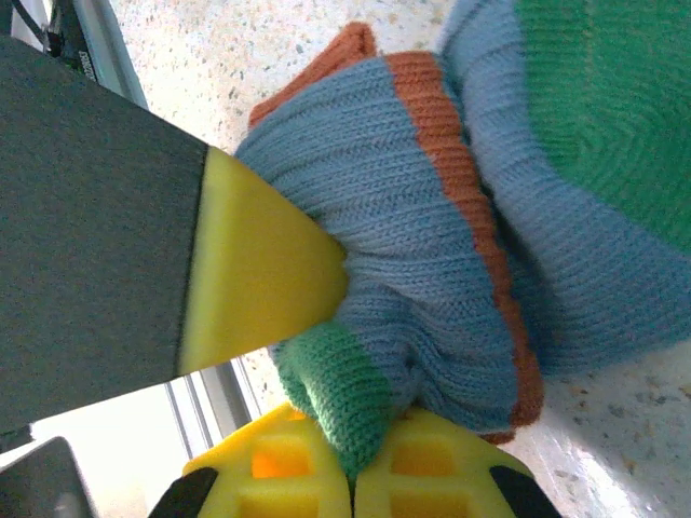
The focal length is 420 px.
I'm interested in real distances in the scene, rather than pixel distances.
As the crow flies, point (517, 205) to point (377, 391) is 2 inches.
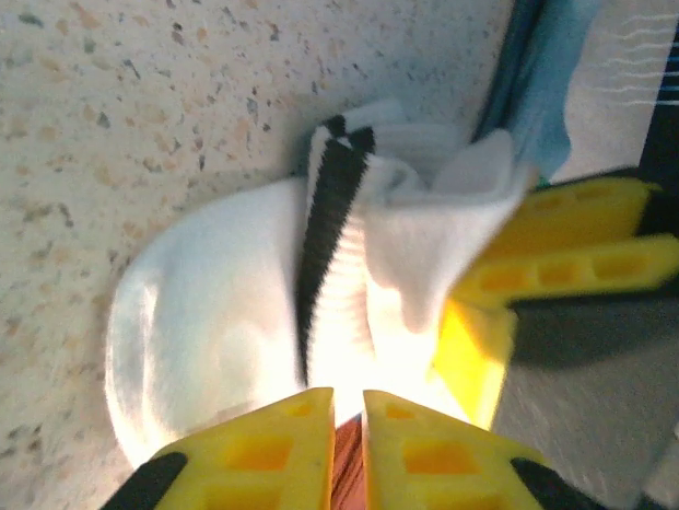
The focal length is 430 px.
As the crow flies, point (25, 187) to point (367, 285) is 3 inches.
